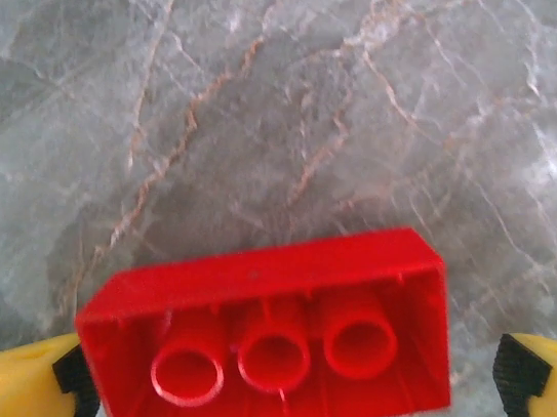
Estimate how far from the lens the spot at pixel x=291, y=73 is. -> 8.0cm
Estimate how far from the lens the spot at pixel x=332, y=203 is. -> 8.8cm
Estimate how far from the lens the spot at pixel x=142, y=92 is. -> 8.2cm
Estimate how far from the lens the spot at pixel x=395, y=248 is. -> 7.7cm
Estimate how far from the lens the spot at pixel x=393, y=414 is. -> 7.4cm
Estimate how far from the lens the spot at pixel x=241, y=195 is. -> 8.8cm
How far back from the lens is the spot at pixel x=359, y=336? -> 7.7cm
